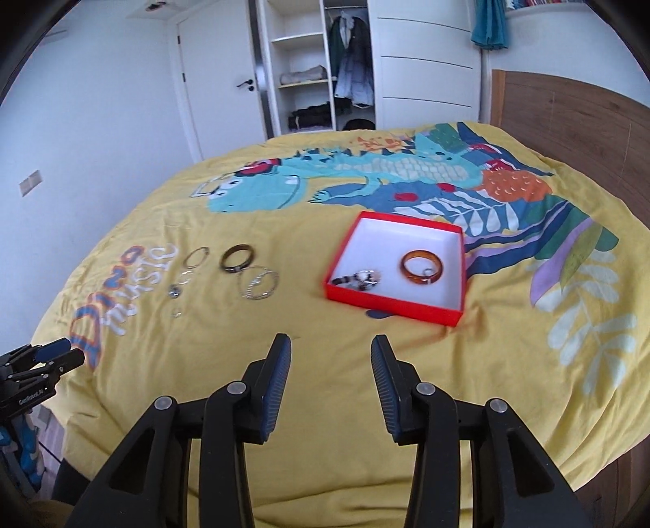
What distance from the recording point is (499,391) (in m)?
0.235

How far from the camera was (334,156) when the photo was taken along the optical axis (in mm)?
876

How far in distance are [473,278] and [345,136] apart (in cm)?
105.2

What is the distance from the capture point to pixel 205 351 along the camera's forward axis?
0.326 m

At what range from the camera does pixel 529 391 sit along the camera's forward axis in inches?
8.73

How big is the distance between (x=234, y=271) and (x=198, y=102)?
7.661 ft

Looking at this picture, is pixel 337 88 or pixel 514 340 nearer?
pixel 514 340

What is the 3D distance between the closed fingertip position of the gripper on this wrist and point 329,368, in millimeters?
186

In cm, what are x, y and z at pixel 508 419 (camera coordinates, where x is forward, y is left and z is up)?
(5.6, -5.7, -4.6)

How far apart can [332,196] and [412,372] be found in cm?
59.0

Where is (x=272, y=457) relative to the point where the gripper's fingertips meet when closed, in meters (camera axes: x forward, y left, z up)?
(0.090, 0.065, -0.163)

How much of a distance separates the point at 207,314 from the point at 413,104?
1.659 meters

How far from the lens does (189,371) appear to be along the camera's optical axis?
29.9 cm

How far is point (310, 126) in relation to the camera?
1578 mm

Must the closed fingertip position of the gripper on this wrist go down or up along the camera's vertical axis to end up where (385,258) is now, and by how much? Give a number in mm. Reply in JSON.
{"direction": "up", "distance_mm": 70}

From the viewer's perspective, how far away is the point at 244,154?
1117 mm

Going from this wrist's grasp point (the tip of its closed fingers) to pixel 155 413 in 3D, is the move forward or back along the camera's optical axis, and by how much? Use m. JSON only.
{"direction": "back", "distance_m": 0.075}

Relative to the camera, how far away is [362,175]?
0.710 metres

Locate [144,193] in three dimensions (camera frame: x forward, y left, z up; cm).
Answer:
(156.3, 154.8, 69.1)

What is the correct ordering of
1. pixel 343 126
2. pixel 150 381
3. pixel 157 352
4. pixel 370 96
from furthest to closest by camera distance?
pixel 343 126
pixel 370 96
pixel 157 352
pixel 150 381

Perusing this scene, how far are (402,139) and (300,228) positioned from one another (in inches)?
33.12

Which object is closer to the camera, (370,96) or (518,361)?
(518,361)

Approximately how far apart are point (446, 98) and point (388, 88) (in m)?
0.402

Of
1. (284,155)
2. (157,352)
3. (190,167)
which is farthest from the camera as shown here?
(190,167)

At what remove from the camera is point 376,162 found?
788 mm

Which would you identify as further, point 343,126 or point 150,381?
point 343,126

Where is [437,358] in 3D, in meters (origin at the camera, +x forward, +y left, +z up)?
(0.289, -0.136, -0.105)
